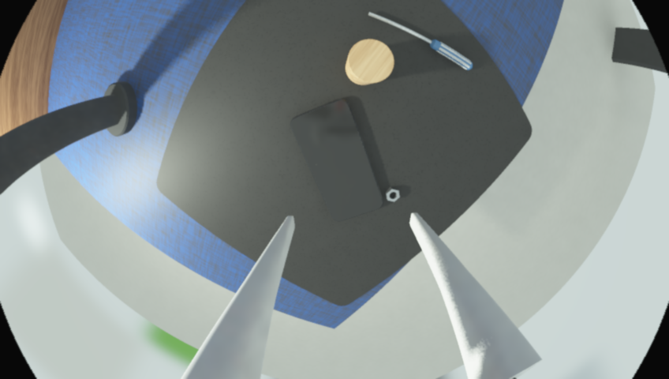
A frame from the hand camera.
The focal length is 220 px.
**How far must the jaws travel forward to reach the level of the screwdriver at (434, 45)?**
0.113 m

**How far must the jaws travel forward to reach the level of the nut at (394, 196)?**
0.120 m

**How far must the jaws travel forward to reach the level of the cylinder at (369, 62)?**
0.059 m

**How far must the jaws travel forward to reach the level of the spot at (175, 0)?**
0.128 m

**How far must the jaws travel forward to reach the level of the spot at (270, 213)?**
0.125 m

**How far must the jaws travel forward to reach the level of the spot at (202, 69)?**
0.126 m

